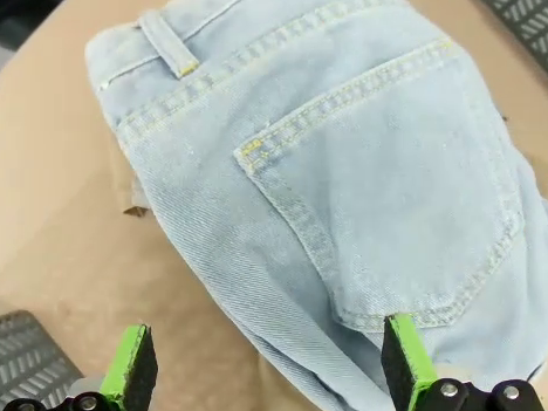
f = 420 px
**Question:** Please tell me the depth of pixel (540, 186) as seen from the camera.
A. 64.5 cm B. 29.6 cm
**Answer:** B

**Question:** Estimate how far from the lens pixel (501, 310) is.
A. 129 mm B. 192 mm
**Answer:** B

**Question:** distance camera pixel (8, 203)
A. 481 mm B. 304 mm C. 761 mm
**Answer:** B

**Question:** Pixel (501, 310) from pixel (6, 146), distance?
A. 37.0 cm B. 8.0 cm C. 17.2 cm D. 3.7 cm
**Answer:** A

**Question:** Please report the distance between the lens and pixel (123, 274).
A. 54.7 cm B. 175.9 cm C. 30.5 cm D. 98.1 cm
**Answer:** C

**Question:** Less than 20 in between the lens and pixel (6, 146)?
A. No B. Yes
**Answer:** B

